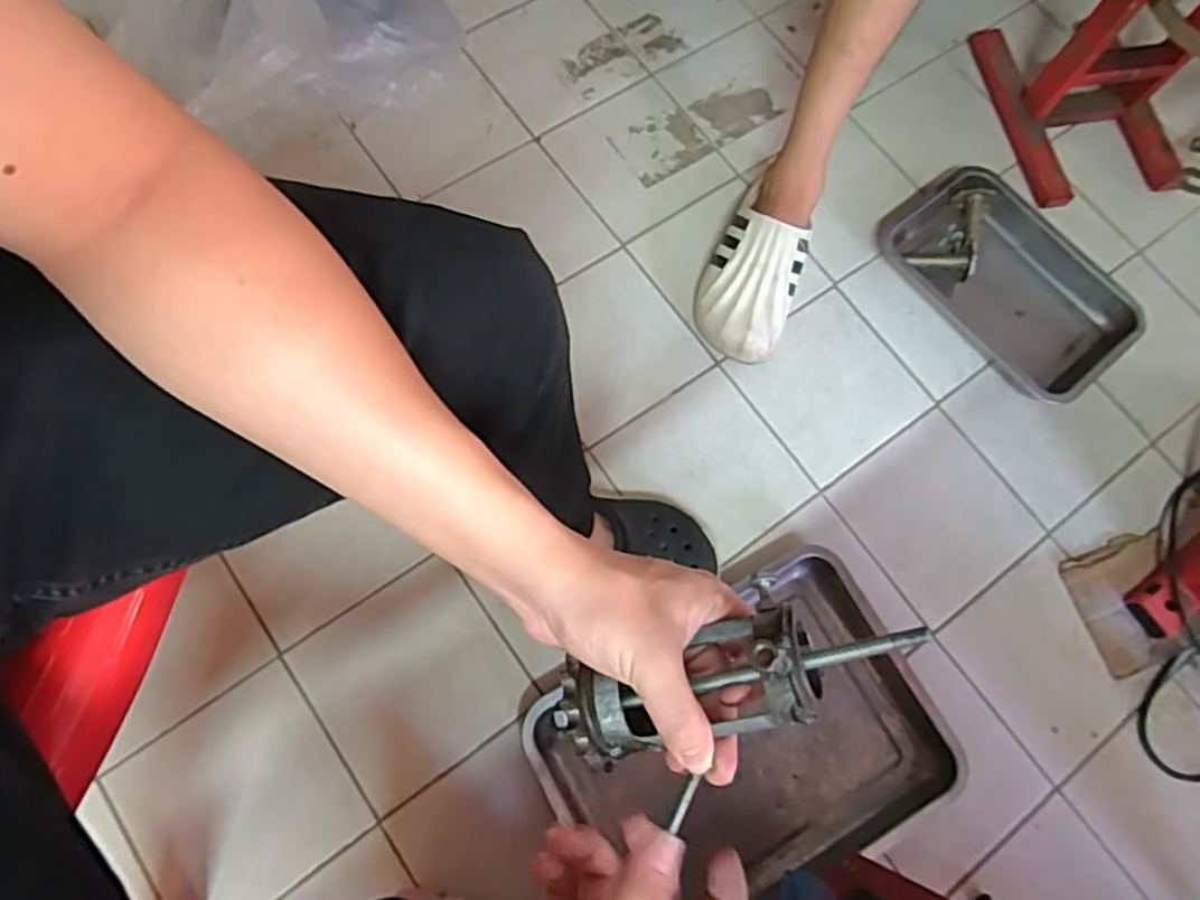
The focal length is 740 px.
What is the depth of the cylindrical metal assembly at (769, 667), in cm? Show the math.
Opposite edges: (589, 764), (922, 627)
Real size ≈ 15.9 cm
Size in pixels = √((922 − 589)² + (764 − 627)²) = 360 px
Depth = focal length × real size / size in pixels = 740 × 15.9 / 360 = 32.7 cm
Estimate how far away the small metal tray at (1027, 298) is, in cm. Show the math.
Opposite edges: (919, 187), (1104, 370)
Real size ≈ 32.8 cm
Size in pixels = √((1104 − 919)² + (370 − 187)²) = 260 px
Depth = focal length × real size / size in pixels = 740 × 32.8 / 260 = 93.4 cm
